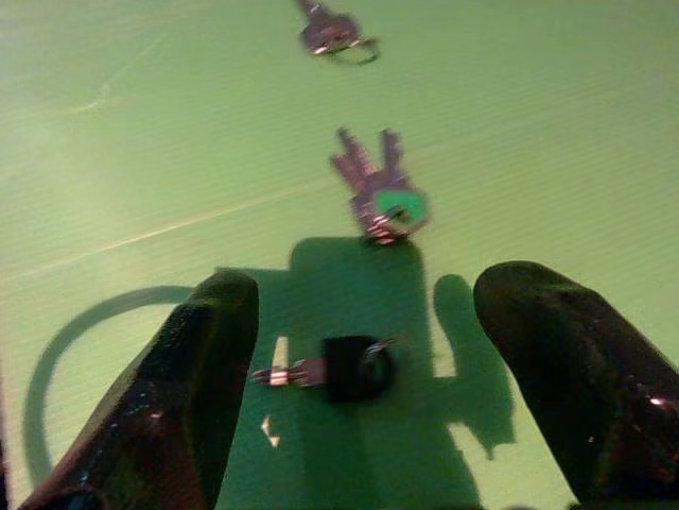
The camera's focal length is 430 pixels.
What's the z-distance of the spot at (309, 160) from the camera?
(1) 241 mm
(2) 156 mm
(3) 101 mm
2
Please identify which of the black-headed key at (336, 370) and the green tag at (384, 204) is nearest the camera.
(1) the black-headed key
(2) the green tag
1
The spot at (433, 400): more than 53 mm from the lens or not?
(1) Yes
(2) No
1
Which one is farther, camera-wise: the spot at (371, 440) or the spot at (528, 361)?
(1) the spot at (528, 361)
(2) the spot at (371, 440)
2
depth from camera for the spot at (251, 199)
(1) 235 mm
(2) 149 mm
2
